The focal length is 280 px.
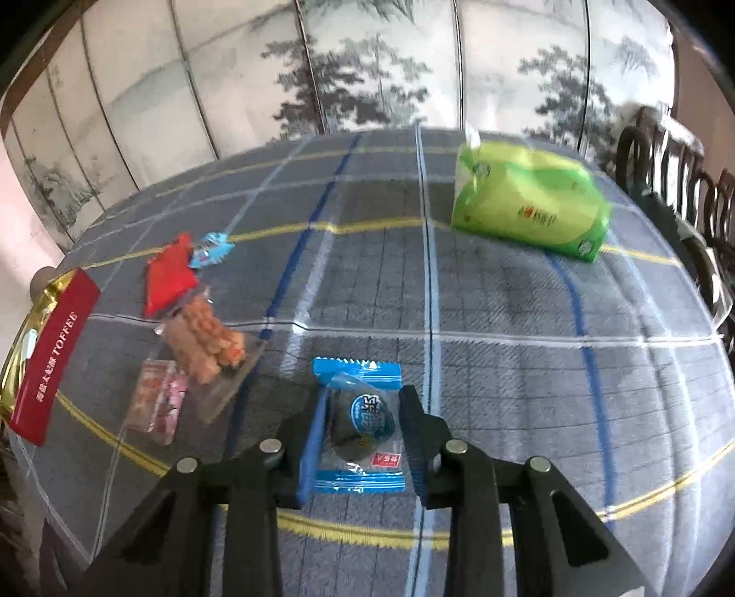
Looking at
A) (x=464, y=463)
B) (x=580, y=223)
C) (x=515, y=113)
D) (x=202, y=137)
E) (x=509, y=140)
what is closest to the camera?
(x=464, y=463)

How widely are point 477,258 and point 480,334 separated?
65 millimetres

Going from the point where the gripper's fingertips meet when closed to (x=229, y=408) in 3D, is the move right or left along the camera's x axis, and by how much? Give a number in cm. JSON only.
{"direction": "left", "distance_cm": 7.7}

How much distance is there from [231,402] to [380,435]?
0.096 metres

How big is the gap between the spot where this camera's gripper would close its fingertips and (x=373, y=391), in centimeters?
2.5

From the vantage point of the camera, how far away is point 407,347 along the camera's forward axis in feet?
0.515

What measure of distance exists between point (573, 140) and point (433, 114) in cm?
57.4

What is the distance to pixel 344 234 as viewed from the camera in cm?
23.1

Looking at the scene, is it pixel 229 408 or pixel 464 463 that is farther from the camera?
pixel 229 408

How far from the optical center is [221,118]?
0.796 metres

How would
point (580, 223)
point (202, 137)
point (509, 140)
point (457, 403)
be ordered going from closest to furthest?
1. point (457, 403)
2. point (580, 223)
3. point (509, 140)
4. point (202, 137)

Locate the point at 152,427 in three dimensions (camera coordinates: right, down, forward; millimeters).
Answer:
(-120, 63, 119)

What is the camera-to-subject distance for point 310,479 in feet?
0.237

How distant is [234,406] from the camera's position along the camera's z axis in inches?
5.69

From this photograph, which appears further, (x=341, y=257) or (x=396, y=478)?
(x=341, y=257)

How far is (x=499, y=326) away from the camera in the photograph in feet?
0.516

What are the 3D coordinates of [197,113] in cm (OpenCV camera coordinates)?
(-66.1, -81.6, 76.4)

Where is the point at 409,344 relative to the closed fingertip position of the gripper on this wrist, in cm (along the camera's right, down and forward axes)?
(2.6, -2.1, 2.9)

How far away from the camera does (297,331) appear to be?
0.172 metres

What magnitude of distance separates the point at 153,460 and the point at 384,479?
0.148 meters

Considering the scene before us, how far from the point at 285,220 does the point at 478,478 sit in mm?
266

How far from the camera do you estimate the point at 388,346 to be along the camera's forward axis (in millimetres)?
159

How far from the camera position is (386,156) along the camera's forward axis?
0.345m

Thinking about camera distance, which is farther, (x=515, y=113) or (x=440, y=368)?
(x=515, y=113)

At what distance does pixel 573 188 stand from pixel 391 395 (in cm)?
20.4

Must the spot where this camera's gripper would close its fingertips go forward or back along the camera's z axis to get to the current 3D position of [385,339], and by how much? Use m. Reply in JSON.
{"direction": "forward", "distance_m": 0.033}

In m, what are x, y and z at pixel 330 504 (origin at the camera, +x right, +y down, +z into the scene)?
(-0.015, 0.086, 0.109)
